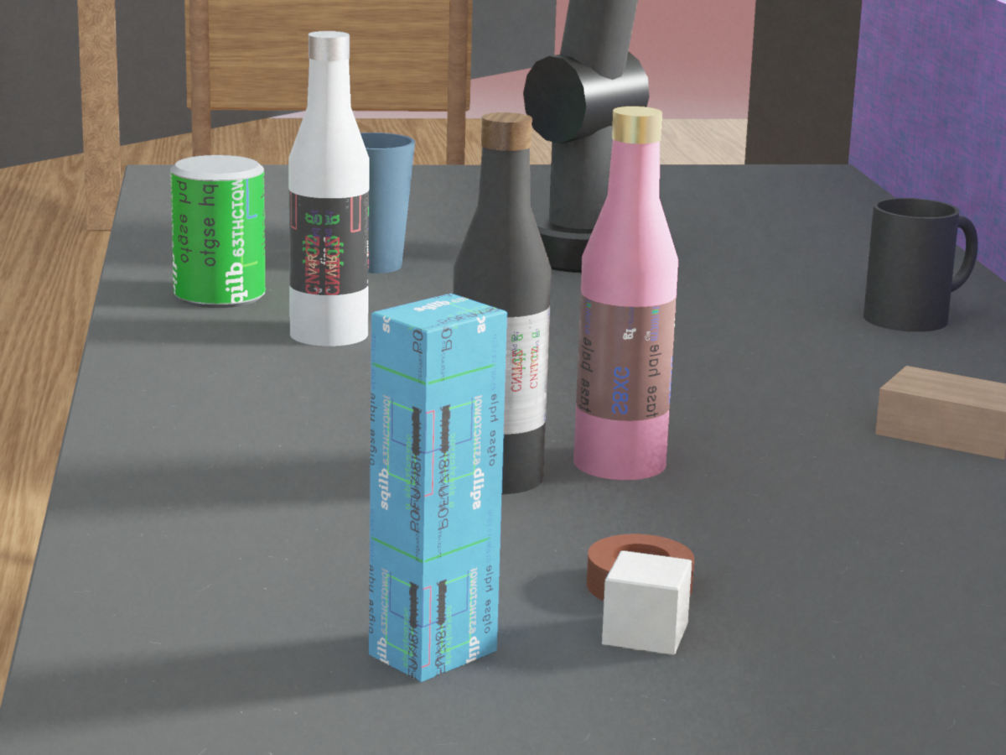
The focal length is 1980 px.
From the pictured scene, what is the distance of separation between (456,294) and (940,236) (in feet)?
1.69

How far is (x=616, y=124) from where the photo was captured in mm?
1209

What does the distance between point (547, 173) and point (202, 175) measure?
60.0cm

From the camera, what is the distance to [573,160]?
1.70m

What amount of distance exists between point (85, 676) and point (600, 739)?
0.852 ft

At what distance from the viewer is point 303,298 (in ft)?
4.91

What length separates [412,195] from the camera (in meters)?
1.97

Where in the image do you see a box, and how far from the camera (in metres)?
(435, 483), 0.962 metres

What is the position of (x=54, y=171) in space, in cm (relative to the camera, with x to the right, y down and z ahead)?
(-117.9, -54.1, 520.9)

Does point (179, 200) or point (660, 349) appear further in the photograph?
point (179, 200)

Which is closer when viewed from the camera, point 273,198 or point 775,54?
point 273,198

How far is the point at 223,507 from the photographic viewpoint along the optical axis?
1.20 metres

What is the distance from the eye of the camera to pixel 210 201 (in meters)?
1.56

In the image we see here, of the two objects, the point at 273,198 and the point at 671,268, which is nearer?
the point at 671,268

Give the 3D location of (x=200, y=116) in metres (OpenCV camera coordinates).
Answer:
(-0.446, -0.385, 2.923)

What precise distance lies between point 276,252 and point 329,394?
0.38 m

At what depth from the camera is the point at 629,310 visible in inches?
48.18

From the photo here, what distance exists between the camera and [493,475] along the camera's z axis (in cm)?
99.0
